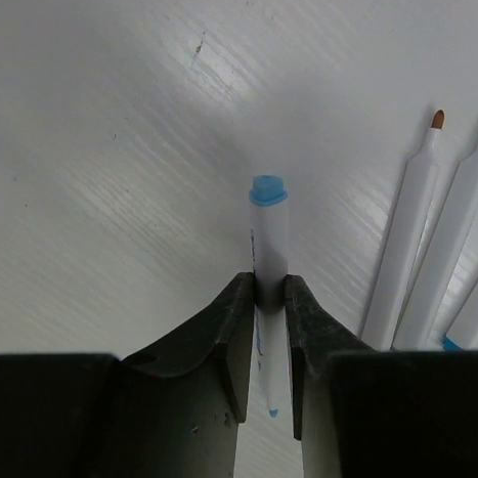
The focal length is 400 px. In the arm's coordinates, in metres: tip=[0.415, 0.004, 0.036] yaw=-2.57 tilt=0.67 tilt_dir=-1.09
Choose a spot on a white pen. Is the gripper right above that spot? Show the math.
White pen: pixel (468, 186)
Where the gripper would land: (269, 281)
Gap right in the picture ≈ 0.080 m
Gap up in the picture ≈ 0.033 m
Picture right, in the arm's axes = (cos(yaw), sin(yaw)) = (cos(-2.57), sin(-2.57)) = (-0.841, -0.541)
Picture up, in the arm's axes = (-sin(yaw), cos(yaw)) = (0.541, -0.841)
Move = gap right · picture right + gap up · picture up = 0.080 · (-0.841, -0.541) + 0.033 · (0.541, -0.841) = (-0.049, -0.071) m
Goal = tip + move = (0.415, 0.004) + (-0.049, -0.071) = (0.366, -0.067) m
Distance to move = √((-0.049)² + (-0.071)²) = 0.086 m
Lined up (within 0.02 m)? 0.086 ≥ 0.02, so no
